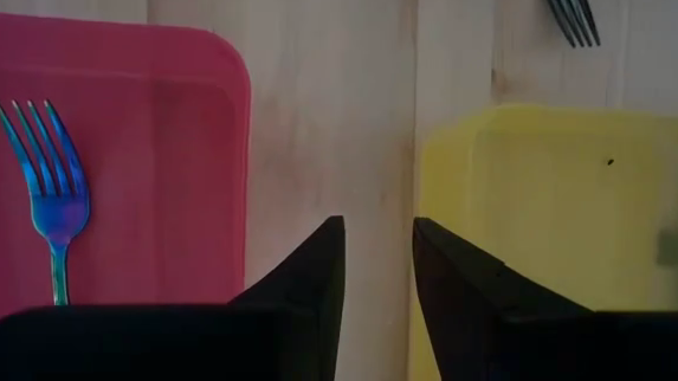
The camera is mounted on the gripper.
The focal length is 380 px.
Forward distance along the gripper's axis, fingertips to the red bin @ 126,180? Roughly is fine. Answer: 81 millimetres
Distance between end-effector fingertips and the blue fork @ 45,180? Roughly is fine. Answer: 172 millimetres
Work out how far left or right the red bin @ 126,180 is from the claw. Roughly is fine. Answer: 124 millimetres to the left
